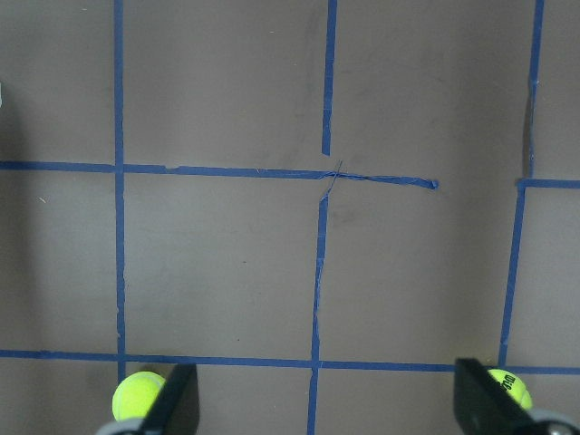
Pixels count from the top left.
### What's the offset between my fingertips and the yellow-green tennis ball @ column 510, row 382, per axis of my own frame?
24.6 centimetres right, then 17.2 centimetres down, then 32.5 centimetres forward

